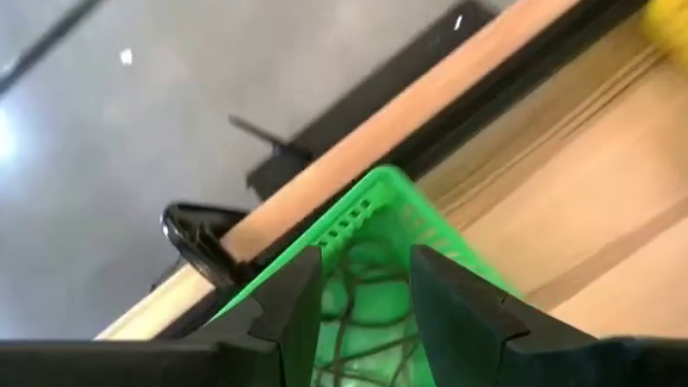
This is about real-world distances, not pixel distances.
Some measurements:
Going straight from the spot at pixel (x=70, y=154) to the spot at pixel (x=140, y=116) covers 0.30 metres.
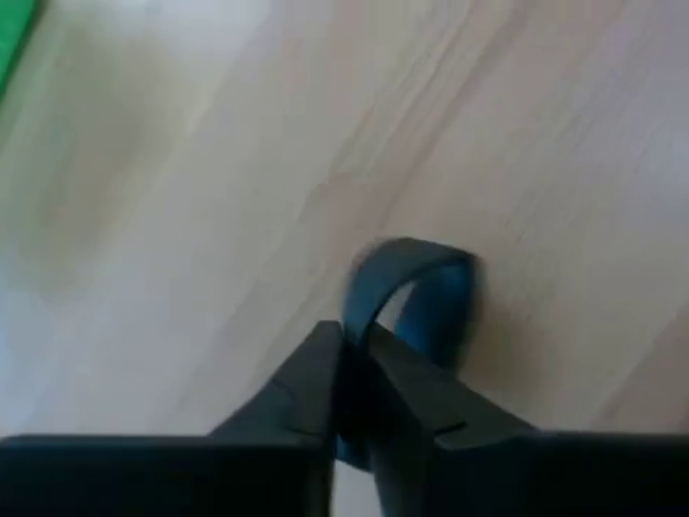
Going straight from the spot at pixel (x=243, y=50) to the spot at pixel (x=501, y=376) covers 0.12 metres.
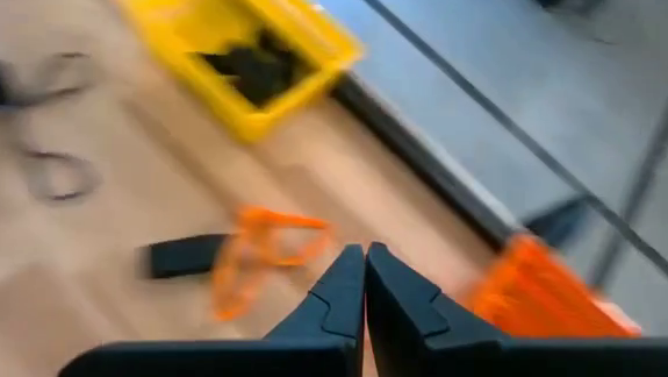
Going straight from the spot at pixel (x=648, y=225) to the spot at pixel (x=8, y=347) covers 2.18 metres.
